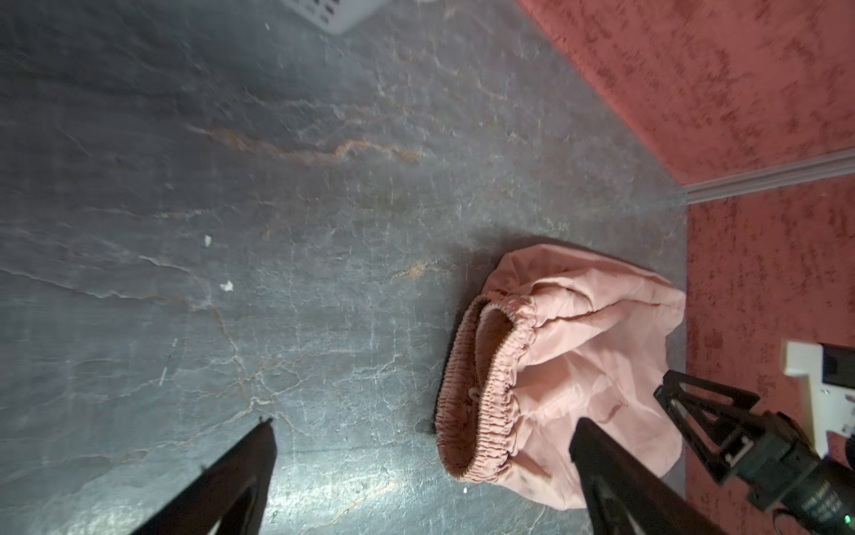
1. camera image wise should i go up or down to be aiming at the white basket at (331, 21)
A. down
B. up
B.
2. Is the white basket at (331, 21) positioned to the left or right of the gripper in this frame?
A. right
B. left
B.
3. If the end effector travels 31cm straight along where it's pointed, does it stop short of the white basket at (331, 21)?
A. Yes
B. No
B.
